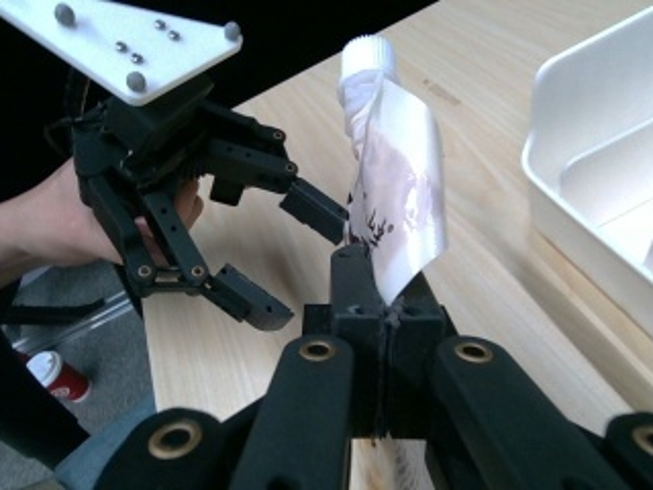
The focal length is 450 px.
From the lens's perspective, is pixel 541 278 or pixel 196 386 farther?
pixel 196 386

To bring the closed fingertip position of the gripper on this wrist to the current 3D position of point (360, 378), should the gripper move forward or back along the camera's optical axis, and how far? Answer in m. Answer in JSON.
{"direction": "back", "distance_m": 0.034}

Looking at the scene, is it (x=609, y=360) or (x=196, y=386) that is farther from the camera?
(x=196, y=386)

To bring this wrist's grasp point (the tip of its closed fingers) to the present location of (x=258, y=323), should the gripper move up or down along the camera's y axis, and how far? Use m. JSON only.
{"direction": "down", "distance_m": 0.030}

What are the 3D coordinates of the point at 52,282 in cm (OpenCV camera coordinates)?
(-89.4, 12.3, 143.2)

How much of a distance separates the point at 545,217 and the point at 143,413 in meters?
0.328

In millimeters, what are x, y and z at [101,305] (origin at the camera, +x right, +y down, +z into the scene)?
(-656, 175, 1282)

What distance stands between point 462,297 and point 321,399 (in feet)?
0.677

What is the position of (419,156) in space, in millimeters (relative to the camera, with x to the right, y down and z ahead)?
(18, -18, 88)

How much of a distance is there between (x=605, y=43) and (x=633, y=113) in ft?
0.183

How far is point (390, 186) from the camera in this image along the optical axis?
9.2 cm

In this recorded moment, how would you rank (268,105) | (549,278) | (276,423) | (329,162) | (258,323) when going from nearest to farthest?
(276,423), (258,323), (549,278), (329,162), (268,105)

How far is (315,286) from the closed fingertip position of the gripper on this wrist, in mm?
177

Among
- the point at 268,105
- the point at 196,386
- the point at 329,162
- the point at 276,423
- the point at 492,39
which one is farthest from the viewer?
the point at 268,105

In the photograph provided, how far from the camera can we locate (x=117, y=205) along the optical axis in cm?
20.0

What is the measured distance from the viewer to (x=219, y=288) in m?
0.201

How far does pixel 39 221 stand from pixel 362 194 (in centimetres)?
23.4

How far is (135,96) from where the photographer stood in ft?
0.550

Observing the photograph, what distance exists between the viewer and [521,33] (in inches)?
15.24

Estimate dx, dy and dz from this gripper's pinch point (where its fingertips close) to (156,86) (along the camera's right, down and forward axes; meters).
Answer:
(-0.076, -0.069, 0.062)

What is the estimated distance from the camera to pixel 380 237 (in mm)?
93

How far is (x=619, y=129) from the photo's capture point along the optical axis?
248mm

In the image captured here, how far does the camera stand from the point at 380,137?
0.097 m

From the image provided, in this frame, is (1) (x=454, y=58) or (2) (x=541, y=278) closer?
(2) (x=541, y=278)

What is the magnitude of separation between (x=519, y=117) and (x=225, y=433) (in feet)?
1.082

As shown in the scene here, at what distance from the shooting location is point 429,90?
376mm

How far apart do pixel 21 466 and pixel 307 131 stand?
1265mm
